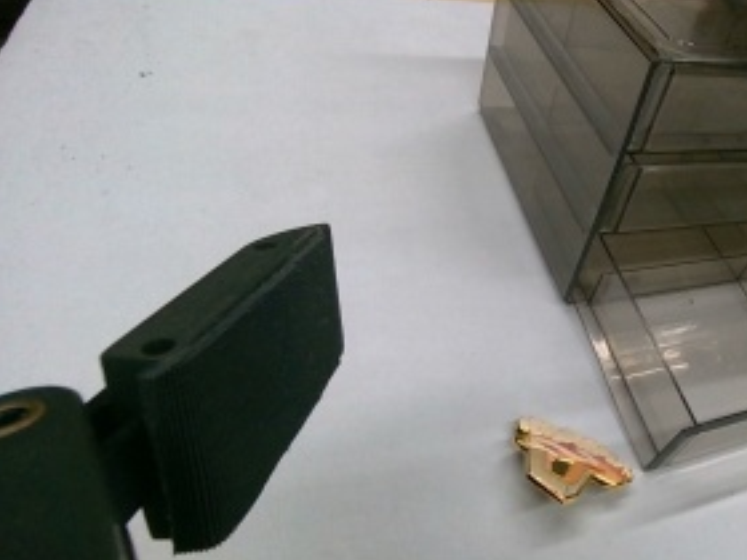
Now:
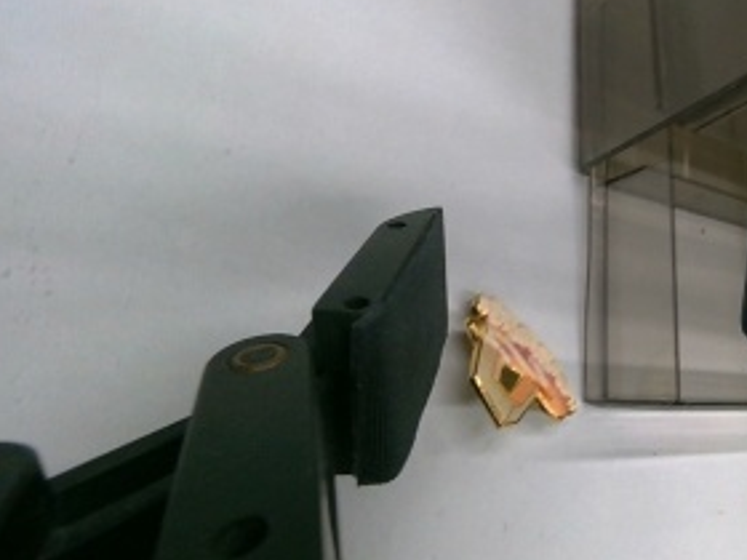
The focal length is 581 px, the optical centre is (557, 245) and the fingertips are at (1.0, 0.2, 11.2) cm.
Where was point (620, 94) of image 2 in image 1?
[564, 237]
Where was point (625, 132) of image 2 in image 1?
[575, 260]
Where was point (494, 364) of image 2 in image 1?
[544, 460]
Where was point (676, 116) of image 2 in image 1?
[595, 231]
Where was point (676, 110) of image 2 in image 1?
[593, 227]
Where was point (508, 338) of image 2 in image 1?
[552, 440]
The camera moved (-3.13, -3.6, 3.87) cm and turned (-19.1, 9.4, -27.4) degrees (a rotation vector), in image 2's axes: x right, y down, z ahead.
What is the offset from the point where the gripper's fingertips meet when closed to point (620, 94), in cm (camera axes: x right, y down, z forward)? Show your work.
In image 1: (564, 237)
Lens distortion: small
With the camera's turn undone = (564, 237) rotated by (19.1, -9.4, 27.4) degrees = (520, 22)
Parallax in x = 520 - 620 = -100 px
Pixels from centre = 520 - 557 = -37 px
Depth = (focal length * move right - pixels from centre * move ahead) / parallax = (581 * (-3.13) - (-37) * 3.87) / (-100) = (-1818.53 - (-143.19)) / (-100) = -1675.34 / (-100) = 16.8 cm
Right of the camera = (x - centre x) * depth / focal length = (620 - 557) * 16.8 / 581 = 1.8 cm
Down from the camera = (y - centre y) * depth / focal length = (94 - 245) * 16.8 / 581 = -4.4 cm
Offset = (right, down, depth) - fingertips = (1.8, -4.4, 16.8) - (1.0, 0.2, 11.2) = (0.8, -4.6, 5.6) cm
If I closed now, would that point be between the fingertips? no
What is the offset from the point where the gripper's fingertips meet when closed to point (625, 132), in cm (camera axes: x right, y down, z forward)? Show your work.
In image 1: (575, 260)
Lens distortion: small
With the camera's turn undone = (575, 260) rotated by (19.1, -9.4, 27.4) degrees = (519, 51)
Parallax in x = 519 - 625 = -106 px
Pixels from centre = 519 - 557 = -38 px
Depth = (focal length * move right - pixels from centre * move ahead) / parallax = (581 * (-3.13) - (-38) * 3.87) / (-106) = (-1818.53 - (-147.06)) / (-106) = -1671.47 / (-106) = 15.8 cm
Right of the camera = (x - centre x) * depth / focal length = (625 - 557) * 15.8 / 581 = 1.8 cm
Down from the camera = (y - centre y) * depth / focal length = (132 - 245) * 15.8 / 581 = -3.1 cm
Offset = (right, down, depth) - fingertips = (1.8, -3.1, 15.8) - (1.0, 0.2, 11.2) = (0.8, -3.3, 4.6) cm
If I closed now, would that point be between the fingertips? no
